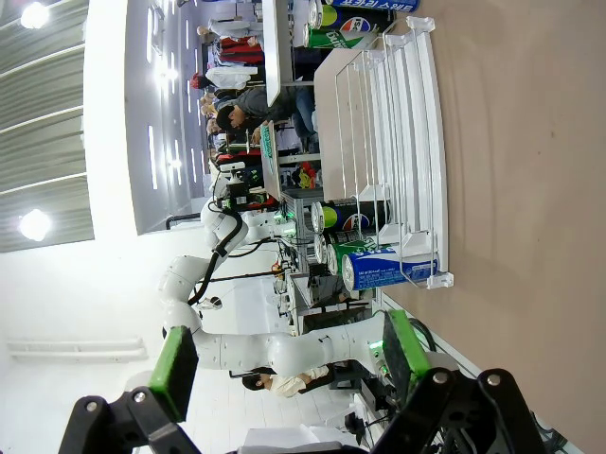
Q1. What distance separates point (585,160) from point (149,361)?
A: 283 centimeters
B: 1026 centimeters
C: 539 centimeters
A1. C

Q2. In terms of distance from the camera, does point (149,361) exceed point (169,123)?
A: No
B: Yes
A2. A

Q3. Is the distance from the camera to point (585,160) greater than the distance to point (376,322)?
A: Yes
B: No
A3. B

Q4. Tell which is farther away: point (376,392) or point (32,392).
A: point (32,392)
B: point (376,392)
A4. A

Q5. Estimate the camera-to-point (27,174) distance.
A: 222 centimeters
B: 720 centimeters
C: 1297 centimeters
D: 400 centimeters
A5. D

